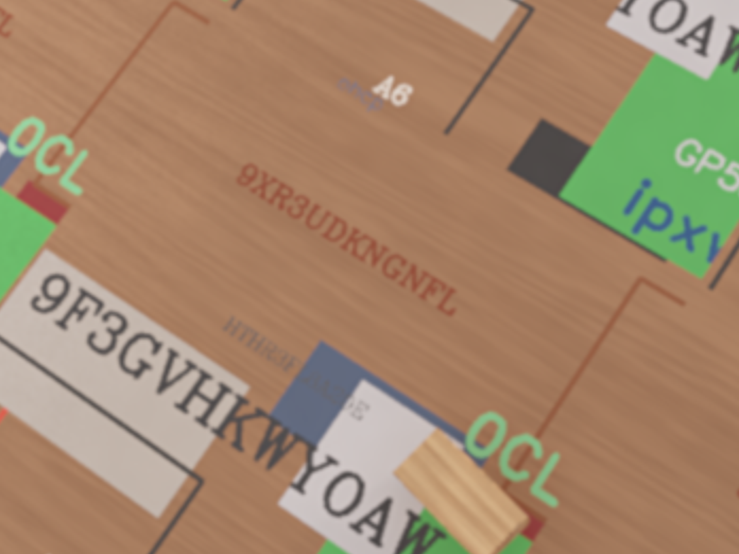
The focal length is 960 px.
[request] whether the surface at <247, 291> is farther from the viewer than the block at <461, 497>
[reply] Yes.
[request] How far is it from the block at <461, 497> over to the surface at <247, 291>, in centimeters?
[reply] Just about 13.1 cm.
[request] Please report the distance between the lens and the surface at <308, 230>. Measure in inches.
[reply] It's 16.0 in away.
